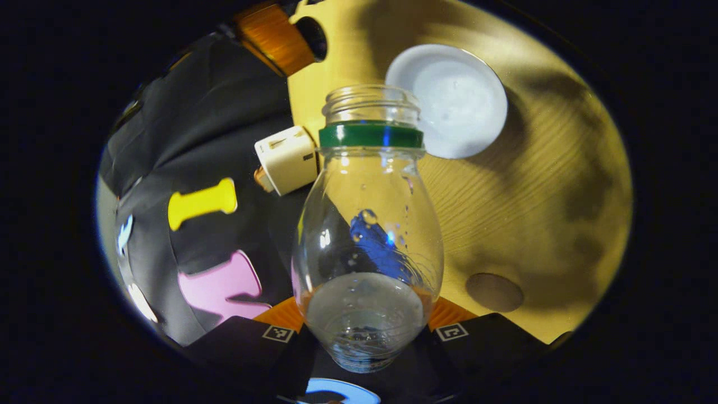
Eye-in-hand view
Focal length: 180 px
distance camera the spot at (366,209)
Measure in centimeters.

7.0 cm from the camera.

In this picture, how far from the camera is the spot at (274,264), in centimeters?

Depth: 42.8 cm.

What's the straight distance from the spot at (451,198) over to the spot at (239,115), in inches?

They're about 24.1 in apart.

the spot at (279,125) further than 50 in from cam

No

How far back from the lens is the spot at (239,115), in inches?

Around 15.6 in.

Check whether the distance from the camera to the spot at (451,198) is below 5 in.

No

